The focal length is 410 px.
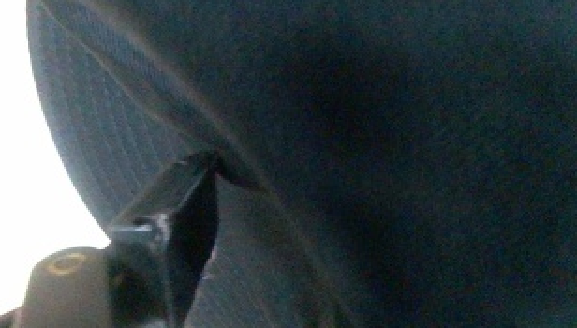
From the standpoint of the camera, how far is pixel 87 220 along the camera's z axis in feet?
0.578

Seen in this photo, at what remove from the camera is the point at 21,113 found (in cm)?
17.0

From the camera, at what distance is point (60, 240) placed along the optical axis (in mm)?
178

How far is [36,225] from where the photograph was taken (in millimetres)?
177

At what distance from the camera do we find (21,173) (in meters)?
0.173

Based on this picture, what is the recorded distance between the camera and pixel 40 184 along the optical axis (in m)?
0.174
